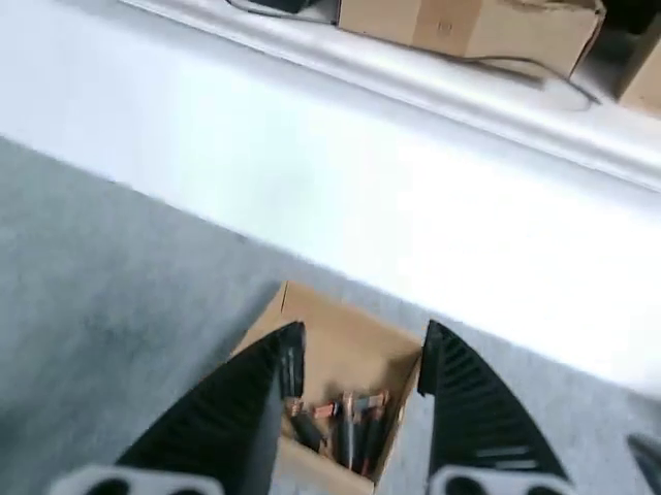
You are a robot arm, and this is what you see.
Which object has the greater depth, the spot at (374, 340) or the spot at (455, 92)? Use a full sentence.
Comparing the spot at (374, 340) with the spot at (455, 92), the object at greater depth is the spot at (374, 340).
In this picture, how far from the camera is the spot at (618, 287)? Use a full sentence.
The spot at (618, 287) lies at roughly 44.1 centimeters from the camera.
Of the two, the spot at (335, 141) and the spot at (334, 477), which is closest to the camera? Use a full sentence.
Between the spot at (335, 141) and the spot at (334, 477), the lens is nearest to the spot at (334, 477).
